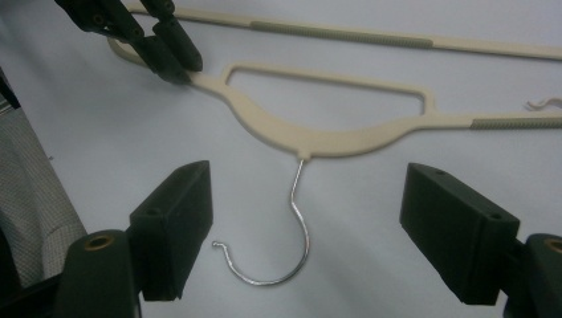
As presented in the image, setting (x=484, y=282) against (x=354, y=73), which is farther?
(x=354, y=73)

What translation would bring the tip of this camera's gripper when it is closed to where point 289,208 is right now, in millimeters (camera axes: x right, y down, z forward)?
(-4, 23, 57)

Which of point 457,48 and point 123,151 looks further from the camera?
point 457,48

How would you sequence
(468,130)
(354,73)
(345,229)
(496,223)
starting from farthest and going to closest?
(354,73) → (468,130) → (345,229) → (496,223)

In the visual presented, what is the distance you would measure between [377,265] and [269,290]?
0.06 m

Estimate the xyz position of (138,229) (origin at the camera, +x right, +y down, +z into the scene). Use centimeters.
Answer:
(-3.3, 1.6, 6.6)

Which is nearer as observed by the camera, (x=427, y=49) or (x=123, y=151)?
(x=123, y=151)

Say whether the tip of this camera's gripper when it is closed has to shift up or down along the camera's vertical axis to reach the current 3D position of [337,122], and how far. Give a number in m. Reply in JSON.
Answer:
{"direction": "up", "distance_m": 0.031}

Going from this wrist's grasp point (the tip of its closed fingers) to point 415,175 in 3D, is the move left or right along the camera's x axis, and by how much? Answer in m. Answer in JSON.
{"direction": "right", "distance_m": 0.034}

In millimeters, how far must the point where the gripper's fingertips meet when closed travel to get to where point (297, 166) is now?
71

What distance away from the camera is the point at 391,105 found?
201mm

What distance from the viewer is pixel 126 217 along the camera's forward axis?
6.86 inches

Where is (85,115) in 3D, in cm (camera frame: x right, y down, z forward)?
(-14.7, -3.2, 21.6)

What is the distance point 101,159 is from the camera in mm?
196

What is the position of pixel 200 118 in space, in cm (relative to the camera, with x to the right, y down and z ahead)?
(-5.7, -2.9, 20.7)

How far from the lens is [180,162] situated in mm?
190

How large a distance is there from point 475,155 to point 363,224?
0.09 m

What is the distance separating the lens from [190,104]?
214mm

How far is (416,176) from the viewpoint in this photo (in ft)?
0.30

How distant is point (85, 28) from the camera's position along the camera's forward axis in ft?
0.59

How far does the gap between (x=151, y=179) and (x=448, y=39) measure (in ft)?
0.81

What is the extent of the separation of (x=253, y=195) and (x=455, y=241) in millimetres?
118

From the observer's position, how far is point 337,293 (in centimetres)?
14.6

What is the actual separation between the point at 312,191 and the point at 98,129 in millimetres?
161

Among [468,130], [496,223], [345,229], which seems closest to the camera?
[496,223]

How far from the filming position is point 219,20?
257 millimetres

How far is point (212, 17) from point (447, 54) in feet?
0.66
